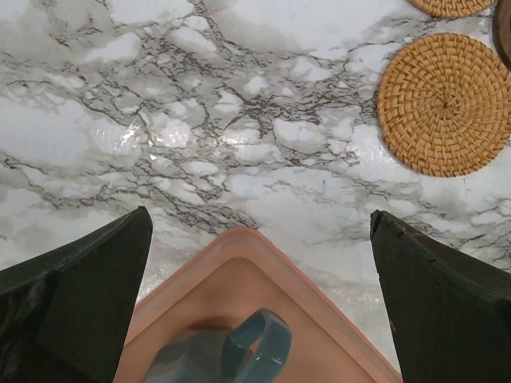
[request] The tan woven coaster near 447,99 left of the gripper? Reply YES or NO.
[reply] NO
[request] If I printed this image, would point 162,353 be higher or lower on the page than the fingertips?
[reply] lower
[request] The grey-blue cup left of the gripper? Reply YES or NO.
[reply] YES
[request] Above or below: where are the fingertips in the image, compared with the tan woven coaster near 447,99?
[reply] below
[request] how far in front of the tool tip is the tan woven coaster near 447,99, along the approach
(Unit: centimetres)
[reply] 14.5 centimeters
